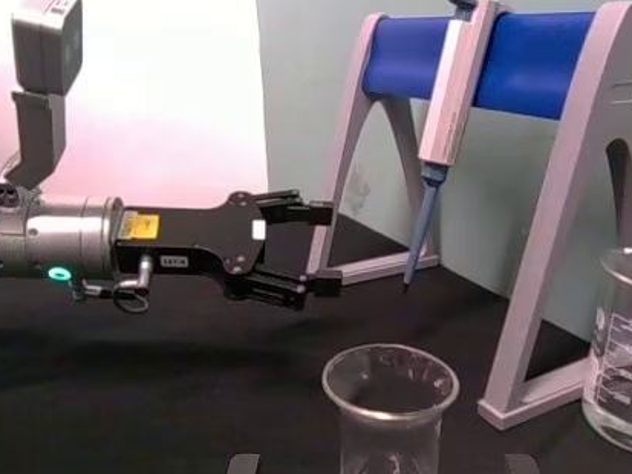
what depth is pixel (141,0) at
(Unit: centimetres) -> Maybe 103.2 centimetres.
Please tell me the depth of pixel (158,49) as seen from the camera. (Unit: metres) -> Close to 1.064 metres.
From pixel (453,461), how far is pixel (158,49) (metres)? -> Best guess: 0.905 metres.
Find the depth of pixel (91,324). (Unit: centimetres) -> Roughly 57.4 centimetres.
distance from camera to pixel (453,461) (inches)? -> 14.6 inches or so.
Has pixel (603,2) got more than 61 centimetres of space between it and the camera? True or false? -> False
